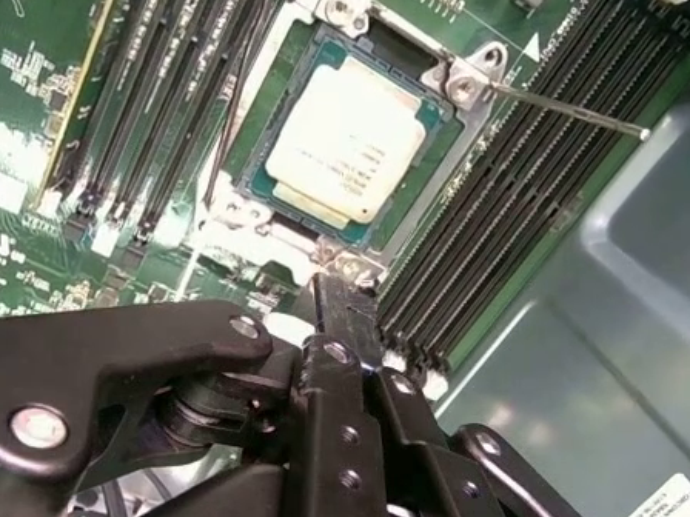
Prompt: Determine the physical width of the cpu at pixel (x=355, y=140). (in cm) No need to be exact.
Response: 4 cm

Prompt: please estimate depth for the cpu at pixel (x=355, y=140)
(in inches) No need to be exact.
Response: 8 in

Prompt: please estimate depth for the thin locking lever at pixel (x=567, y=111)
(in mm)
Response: 156 mm

